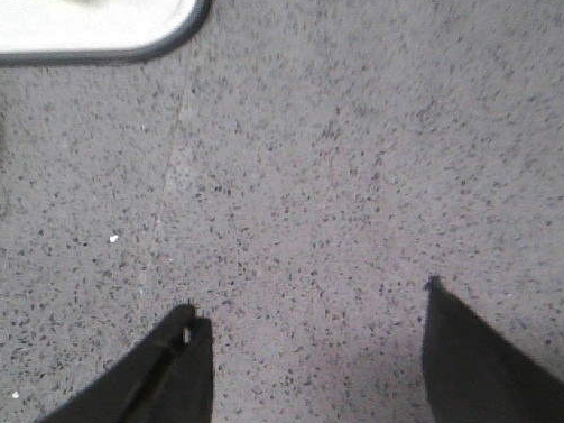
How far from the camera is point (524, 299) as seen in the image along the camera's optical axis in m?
0.234

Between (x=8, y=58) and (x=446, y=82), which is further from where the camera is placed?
(x=8, y=58)

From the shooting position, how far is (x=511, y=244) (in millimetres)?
245

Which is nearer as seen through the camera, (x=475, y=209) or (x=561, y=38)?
(x=475, y=209)

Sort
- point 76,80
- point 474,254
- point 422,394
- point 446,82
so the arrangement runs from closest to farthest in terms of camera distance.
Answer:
point 422,394 → point 474,254 → point 446,82 → point 76,80

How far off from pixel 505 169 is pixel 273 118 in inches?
4.74

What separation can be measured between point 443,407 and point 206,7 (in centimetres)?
29.0

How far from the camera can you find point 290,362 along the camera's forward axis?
0.239 m

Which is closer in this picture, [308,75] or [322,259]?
[322,259]

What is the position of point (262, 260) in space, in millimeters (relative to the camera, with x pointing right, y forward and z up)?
(-9, 261, -23)

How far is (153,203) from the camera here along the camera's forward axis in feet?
0.931

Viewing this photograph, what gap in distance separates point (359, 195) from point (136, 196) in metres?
0.114

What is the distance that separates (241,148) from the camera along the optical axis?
28.9 centimetres

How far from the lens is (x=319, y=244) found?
26.0 cm

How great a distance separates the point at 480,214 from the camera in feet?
0.829

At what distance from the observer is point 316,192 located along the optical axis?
0.271 metres

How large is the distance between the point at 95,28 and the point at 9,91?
62 millimetres

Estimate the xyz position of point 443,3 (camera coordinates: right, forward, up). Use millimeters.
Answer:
(92, 309, 118)

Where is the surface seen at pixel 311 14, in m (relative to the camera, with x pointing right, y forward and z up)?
(0.017, 0.322, 0.116)

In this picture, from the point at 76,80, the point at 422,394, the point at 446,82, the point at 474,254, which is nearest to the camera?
the point at 422,394

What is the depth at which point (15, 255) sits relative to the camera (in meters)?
0.284

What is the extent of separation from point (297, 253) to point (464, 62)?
0.451ft

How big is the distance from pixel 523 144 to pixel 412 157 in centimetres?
5.3
